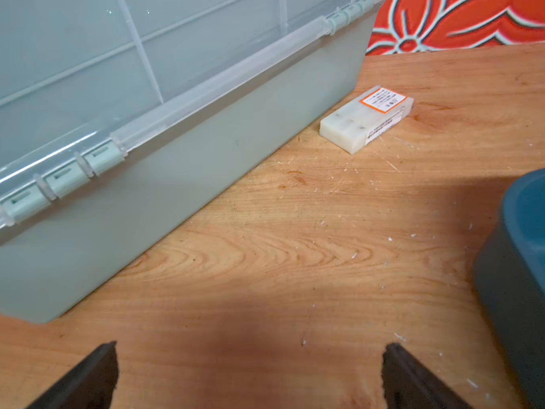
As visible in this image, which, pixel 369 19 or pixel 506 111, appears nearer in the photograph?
pixel 369 19

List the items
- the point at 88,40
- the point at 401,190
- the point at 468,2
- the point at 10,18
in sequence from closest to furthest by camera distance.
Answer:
the point at 10,18
the point at 88,40
the point at 401,190
the point at 468,2

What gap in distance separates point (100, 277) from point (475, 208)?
0.31 metres

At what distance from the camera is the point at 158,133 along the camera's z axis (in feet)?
0.48

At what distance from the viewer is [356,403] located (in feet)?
0.52

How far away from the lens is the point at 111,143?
13.3 centimetres

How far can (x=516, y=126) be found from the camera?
30.4cm

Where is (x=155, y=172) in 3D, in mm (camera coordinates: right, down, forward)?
(-79, -20, 174)

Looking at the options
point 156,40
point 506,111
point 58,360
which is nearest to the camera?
point 156,40

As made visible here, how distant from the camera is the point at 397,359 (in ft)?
0.30

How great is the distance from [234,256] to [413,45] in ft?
1.40

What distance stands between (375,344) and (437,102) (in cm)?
28.4

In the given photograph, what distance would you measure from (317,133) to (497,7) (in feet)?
1.07

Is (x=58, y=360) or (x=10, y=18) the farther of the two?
(x=58, y=360)

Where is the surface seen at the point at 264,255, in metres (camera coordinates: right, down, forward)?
(-0.008, 0.039, 0.220)

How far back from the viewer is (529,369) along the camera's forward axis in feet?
0.50

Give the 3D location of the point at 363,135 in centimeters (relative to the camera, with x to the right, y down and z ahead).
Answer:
(9.0, -6.5, 28.3)

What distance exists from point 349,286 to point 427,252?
67 millimetres

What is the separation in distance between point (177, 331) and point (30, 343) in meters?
0.11

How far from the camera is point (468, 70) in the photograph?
0.38 metres

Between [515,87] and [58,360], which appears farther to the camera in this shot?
[515,87]

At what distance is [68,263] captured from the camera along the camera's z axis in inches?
6.30

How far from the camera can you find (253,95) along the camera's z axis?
20.8cm
